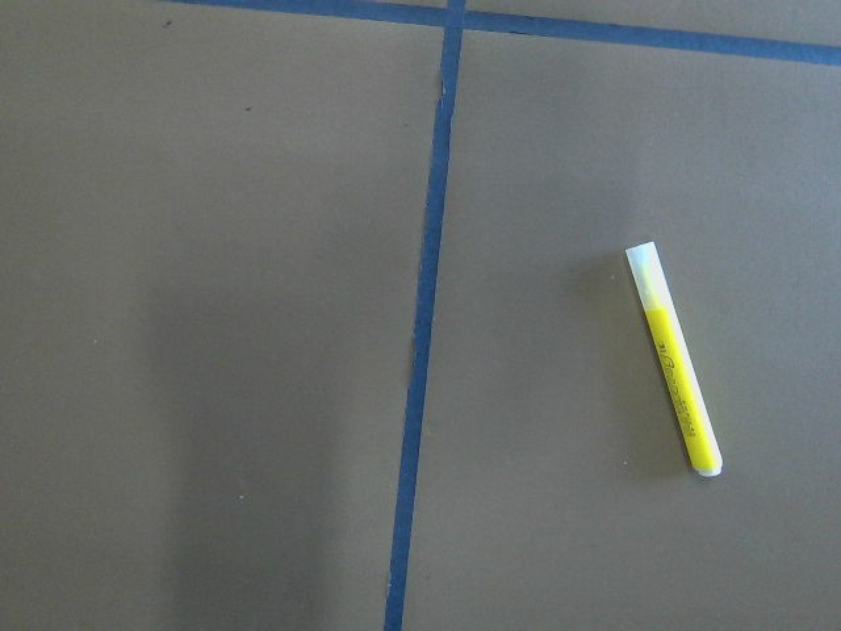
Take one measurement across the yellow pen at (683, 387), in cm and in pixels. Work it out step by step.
Physical size ≈ 13.1 cm
Edges: (639, 246), (711, 476)
Size in pixels = sqrt((711 - 639)^2 + (476 - 246)^2) = 241 px
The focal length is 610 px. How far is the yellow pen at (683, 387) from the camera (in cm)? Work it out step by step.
Distance = focal length * physical size / size in pixels = 610 * 13.1 / 241 = 33.2 cm
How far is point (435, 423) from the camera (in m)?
0.341
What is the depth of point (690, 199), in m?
0.336
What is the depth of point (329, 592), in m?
0.344
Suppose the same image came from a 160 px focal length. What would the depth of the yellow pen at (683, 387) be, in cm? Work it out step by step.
Distance = focal length * physical size / size in pixels = 160 * 13.1 / 241 = 8.7 cm
